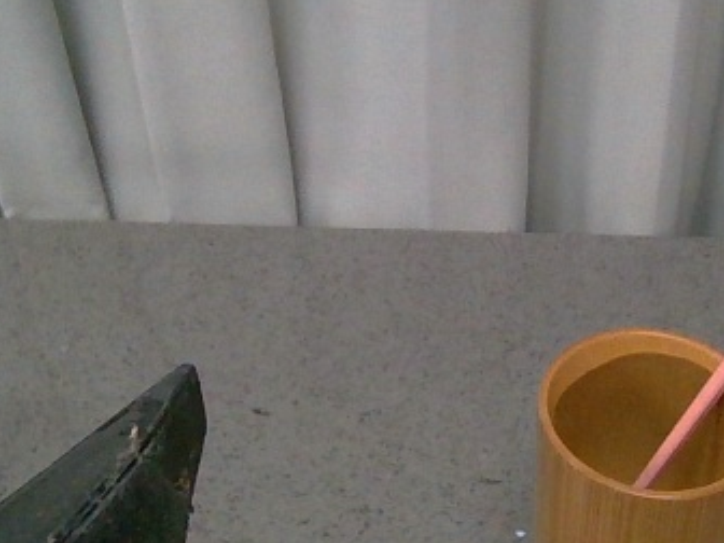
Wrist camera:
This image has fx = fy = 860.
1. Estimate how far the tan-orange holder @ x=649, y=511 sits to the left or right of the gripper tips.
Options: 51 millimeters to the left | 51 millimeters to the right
51 millimeters to the right
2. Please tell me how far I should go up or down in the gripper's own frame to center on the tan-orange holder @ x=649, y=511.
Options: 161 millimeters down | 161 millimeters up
161 millimeters down
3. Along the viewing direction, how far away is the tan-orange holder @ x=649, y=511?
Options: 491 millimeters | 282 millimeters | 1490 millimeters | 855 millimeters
282 millimeters
